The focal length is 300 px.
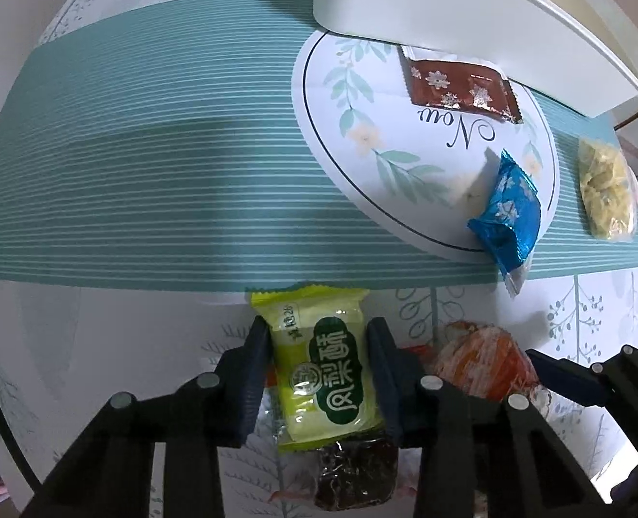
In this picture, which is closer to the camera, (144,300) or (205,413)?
(205,413)

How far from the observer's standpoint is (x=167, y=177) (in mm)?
131

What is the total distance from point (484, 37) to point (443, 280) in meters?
0.162

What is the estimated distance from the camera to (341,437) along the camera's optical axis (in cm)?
11.0

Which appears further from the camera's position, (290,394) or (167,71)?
(167,71)

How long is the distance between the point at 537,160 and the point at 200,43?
0.243 m

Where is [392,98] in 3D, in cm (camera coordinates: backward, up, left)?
(-15.1, 9.3, -4.3)

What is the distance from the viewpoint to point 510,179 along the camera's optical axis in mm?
133

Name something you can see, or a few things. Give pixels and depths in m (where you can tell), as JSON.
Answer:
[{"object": "dark snack packet", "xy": [356, 475], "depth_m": 0.106}, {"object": "round white mat", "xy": [366, 126], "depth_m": 0.146}, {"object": "blue packet", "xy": [508, 218], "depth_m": 0.121}, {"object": "brown snowflake packet", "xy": [463, 88], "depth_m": 0.147}, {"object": "white bin", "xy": [463, 6]}, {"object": "green-yellow snack packet", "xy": [327, 368], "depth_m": 0.111}]

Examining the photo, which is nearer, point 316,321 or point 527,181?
point 316,321

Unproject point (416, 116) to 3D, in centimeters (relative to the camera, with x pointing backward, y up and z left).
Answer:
(-15.1, 8.2, -5.7)

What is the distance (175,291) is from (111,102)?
0.130m

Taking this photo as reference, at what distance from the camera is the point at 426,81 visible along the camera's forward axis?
15.1 centimetres

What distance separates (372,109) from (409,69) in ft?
0.152

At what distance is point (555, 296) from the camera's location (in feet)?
0.482

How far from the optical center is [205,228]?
0.130 metres

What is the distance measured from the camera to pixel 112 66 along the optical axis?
136 millimetres

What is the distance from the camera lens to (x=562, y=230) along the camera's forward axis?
0.155 metres
